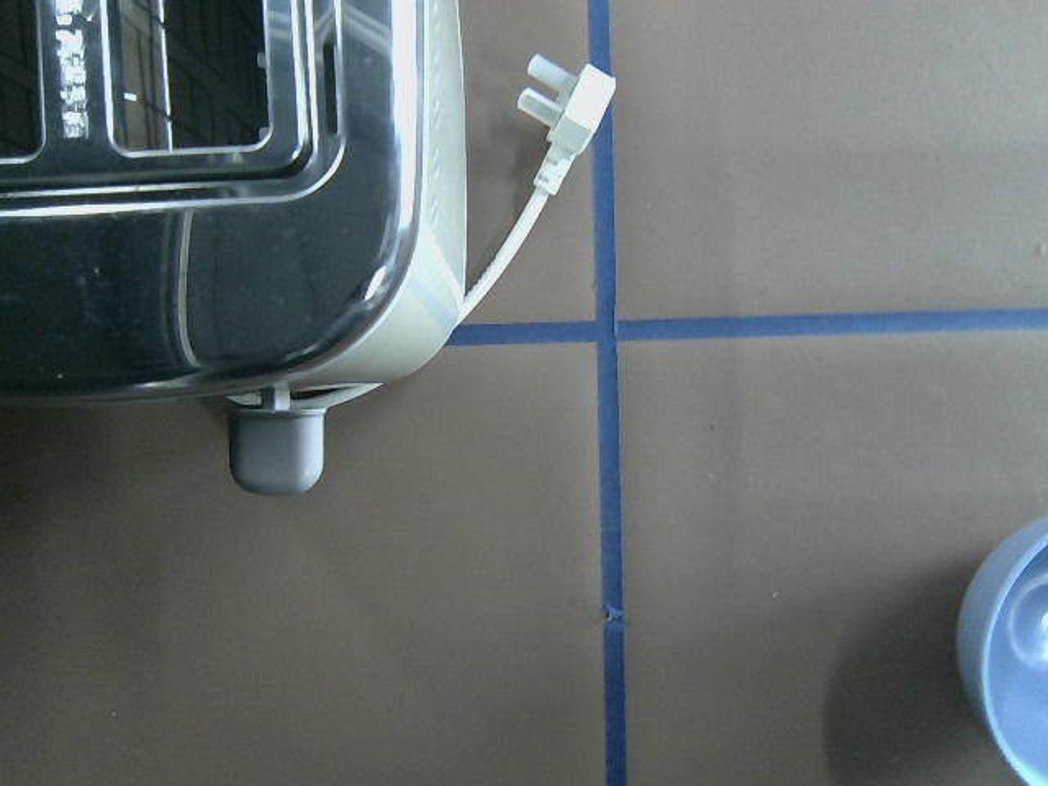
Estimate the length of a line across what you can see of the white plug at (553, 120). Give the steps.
True size ≈ 3.5 cm
Opposite edges: (518, 103), (590, 139)
Size in the image = √((590 − 518)² + (139 − 103)²) = 80 px
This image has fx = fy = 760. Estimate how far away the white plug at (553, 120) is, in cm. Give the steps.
Depth = focal length × true size / size in the image = 760 × 3.5 / 80 = 33.2 cm
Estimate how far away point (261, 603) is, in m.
0.360
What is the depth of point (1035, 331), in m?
0.362
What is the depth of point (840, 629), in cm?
36.3
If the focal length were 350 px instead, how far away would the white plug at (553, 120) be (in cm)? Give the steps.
Depth = focal length × true size / size in the image = 350 × 3.5 / 80 = 15.3 cm
